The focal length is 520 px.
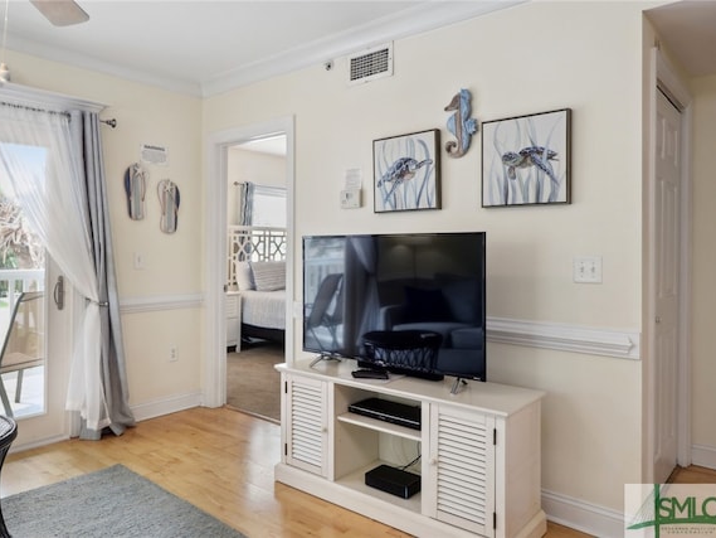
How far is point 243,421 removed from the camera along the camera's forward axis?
384 cm

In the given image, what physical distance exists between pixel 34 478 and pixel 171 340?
1.38m

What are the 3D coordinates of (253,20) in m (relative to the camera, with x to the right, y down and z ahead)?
(-0.60, -1.42, 2.97)

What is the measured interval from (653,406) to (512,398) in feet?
2.42

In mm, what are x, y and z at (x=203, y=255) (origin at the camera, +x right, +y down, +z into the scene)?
(-1263, -113, 4218)

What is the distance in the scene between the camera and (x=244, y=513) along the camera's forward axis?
250cm

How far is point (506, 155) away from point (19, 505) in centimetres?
293

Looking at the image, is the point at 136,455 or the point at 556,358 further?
the point at 136,455

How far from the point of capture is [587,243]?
7.74 feet

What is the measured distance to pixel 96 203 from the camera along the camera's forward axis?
136 inches

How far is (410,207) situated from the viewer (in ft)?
9.50

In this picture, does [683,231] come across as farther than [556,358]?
Yes

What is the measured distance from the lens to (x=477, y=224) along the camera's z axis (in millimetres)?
2671

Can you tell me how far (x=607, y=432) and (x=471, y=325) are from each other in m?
0.77

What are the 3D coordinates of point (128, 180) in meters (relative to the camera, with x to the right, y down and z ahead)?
(-1.66, -0.64, 3.73)

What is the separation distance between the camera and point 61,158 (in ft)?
10.9

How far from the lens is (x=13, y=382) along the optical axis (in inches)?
128

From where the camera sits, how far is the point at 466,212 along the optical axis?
271cm

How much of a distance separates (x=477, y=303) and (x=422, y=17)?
63.5 inches

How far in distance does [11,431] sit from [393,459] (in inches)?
72.0

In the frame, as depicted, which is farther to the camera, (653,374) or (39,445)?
(39,445)
